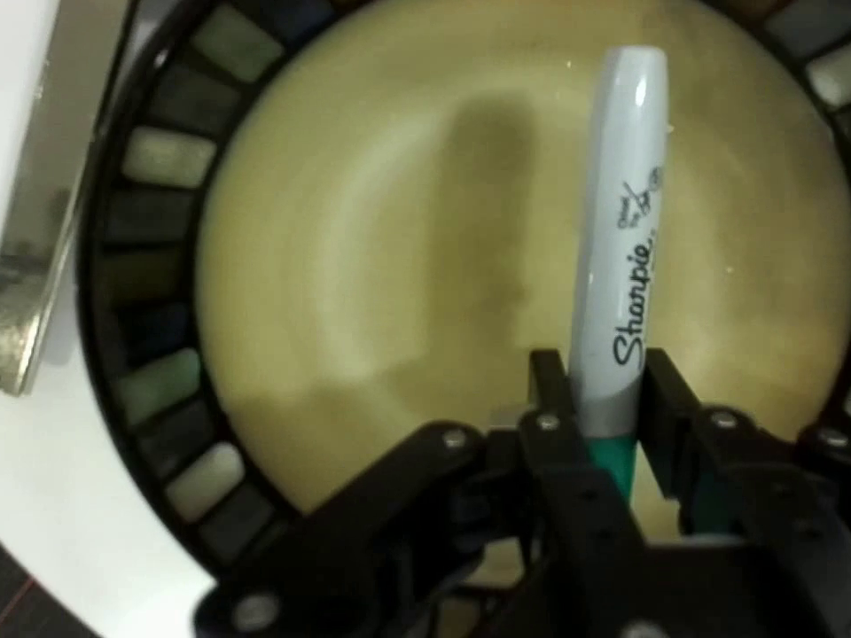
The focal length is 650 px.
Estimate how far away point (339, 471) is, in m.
0.175
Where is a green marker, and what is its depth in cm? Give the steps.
Position in the image: (619, 266)
Edges: (578, 268), (654, 276)
Size in pixels = sqrt((654 - 578)**2 + (276 - 268)**2) = 76 px
Actual size ~ 1.7 cm
Distance from the camera = focal length * actual size / size in pixels = 650 * 1.7 / 76 = 14.5 cm
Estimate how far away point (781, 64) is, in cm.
15.3
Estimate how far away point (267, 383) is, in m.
0.165
